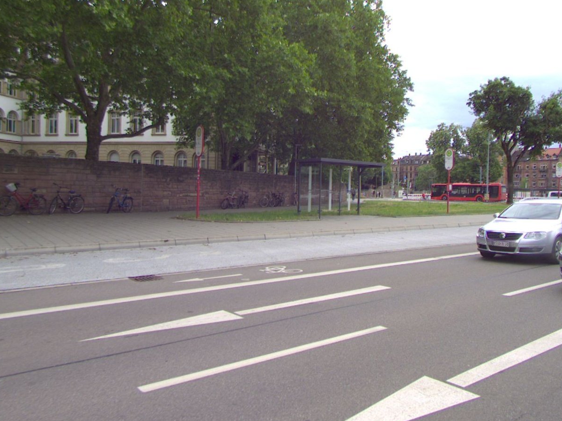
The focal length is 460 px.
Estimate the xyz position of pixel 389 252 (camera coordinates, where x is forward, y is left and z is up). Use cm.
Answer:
(1248, -287, -108)

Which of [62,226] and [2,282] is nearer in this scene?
[2,282]

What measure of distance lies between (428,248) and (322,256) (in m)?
3.81

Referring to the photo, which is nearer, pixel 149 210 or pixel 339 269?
pixel 339 269

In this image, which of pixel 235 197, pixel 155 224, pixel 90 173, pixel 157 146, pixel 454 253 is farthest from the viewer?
pixel 157 146

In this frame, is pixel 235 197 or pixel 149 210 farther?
pixel 235 197

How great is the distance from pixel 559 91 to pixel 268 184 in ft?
85.9

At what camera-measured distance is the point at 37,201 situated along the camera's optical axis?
1750cm

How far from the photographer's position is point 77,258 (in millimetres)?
9865

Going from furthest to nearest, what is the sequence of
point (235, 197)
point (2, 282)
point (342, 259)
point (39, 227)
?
point (235, 197) → point (39, 227) → point (342, 259) → point (2, 282)

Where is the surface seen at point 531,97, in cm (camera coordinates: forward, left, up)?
(3938, -2099, 911)

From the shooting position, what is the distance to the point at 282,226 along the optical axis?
1646 centimetres

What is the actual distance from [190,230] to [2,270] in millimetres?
6240

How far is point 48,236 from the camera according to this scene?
1170 centimetres

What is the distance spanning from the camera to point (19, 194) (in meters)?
17.0

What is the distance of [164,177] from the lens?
23.1 meters

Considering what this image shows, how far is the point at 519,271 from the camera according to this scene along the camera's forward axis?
30.9 ft

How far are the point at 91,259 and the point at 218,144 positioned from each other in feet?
89.6

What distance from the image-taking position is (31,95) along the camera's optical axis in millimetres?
26806

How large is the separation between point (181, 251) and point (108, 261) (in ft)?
6.47

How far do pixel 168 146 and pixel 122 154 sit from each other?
233 inches

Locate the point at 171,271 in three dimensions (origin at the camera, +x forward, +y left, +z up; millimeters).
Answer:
(9082, 2156, -1147)

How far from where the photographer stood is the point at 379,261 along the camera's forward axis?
10744 mm
